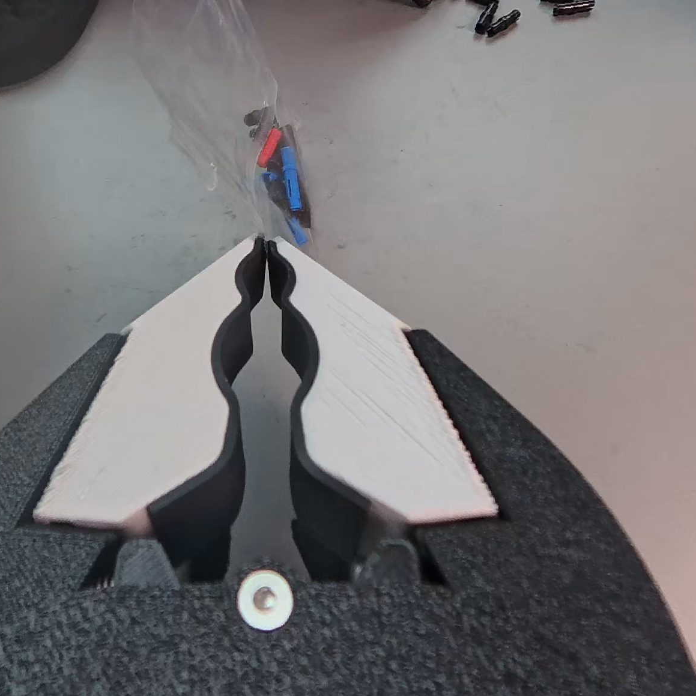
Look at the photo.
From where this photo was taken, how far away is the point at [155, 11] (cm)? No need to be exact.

Roughly 24 cm

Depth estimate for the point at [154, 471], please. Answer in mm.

Roughly 68 mm

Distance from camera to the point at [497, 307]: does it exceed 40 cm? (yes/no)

No

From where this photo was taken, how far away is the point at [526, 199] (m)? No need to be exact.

Roughly 0.20 m

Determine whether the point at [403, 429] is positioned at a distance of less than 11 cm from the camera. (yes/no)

Yes

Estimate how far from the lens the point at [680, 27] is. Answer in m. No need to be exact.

Roughly 0.22 m

